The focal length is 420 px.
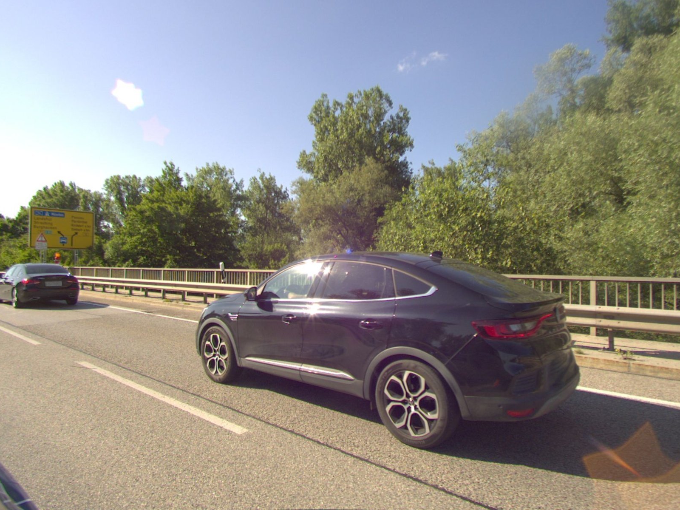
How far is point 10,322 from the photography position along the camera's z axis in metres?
10.1

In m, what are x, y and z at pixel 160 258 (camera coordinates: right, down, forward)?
(-12.41, 0.22, 28.96)

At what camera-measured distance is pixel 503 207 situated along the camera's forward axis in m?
10.3

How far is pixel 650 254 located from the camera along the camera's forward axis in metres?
10.2

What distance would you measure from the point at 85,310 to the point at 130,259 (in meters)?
14.5

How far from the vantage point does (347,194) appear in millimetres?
38250

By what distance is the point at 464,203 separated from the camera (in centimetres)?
1015

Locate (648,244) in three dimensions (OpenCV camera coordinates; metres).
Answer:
(7.42, -0.26, 10.49)

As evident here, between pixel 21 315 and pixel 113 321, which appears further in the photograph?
pixel 21 315

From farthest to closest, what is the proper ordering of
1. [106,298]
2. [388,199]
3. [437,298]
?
[388,199] > [106,298] > [437,298]

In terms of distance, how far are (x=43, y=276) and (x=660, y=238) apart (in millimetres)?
17007

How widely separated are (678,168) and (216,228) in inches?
1102

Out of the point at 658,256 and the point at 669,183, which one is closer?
the point at 669,183

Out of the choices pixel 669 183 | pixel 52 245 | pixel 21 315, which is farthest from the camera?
pixel 52 245

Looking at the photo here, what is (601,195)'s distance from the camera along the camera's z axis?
13.3 m

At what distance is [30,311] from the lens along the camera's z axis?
12570mm

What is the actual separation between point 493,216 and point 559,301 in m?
7.17

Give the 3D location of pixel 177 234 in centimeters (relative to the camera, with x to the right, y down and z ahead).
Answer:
(-1157, -145, 2983)

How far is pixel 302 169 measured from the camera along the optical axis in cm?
4767

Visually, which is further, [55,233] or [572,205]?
[55,233]

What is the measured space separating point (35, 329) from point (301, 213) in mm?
29075

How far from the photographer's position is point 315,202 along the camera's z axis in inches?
1515

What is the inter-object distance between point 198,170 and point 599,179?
7159cm
